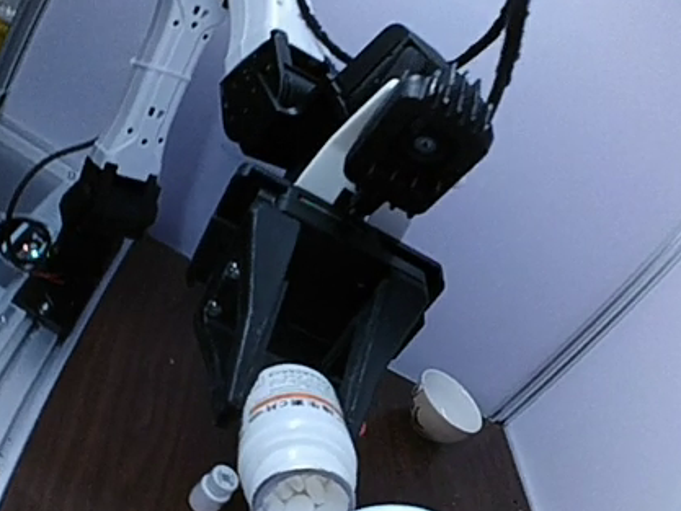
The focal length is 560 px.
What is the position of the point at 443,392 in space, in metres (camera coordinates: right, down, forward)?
(0.154, 0.207, 0.809)

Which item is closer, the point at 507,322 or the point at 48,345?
the point at 48,345

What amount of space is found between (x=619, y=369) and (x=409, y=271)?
0.762 m

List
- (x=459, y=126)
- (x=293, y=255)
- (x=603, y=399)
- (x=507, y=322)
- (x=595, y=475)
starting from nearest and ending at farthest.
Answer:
(x=459, y=126), (x=293, y=255), (x=595, y=475), (x=603, y=399), (x=507, y=322)

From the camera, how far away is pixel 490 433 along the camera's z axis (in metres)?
0.894

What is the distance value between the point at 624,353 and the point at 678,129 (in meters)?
0.380

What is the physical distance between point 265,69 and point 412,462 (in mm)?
566

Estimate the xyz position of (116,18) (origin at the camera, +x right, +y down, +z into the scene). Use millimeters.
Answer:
(-295, -311, 644)

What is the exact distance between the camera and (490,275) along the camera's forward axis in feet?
2.812

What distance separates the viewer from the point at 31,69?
0.663 metres

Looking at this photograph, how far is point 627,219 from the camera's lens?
81.7 cm

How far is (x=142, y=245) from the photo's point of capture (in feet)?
2.314

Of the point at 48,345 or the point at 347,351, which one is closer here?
the point at 347,351

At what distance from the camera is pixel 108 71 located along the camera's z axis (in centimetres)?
67.6

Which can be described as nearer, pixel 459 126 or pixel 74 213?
pixel 459 126

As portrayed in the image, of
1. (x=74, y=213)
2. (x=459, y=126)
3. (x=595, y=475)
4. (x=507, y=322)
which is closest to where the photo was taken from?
(x=459, y=126)

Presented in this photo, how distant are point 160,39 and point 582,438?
2.704ft

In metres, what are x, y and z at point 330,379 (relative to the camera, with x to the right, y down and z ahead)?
(-0.004, 0.048, 0.213)

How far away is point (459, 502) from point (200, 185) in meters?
0.567

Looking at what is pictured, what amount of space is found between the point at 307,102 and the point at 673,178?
0.732 m

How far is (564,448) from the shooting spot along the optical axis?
2.729 ft

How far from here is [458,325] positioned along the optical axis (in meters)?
0.903

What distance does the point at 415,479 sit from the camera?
67.8 centimetres
